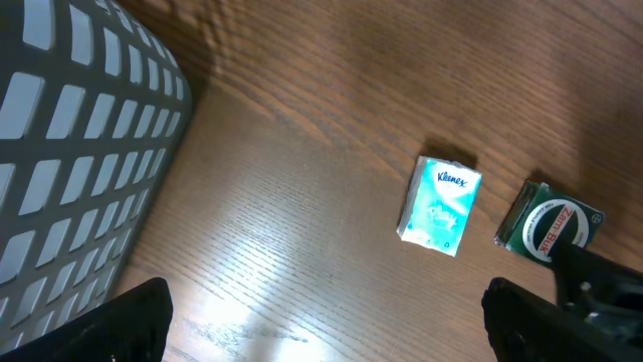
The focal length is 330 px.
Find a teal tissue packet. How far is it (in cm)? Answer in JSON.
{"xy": [445, 182], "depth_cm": 27.3}
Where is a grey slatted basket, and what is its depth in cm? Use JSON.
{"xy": [96, 99], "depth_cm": 15.4}
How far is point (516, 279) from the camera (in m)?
0.31
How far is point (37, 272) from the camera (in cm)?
17.2
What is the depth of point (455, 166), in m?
0.27
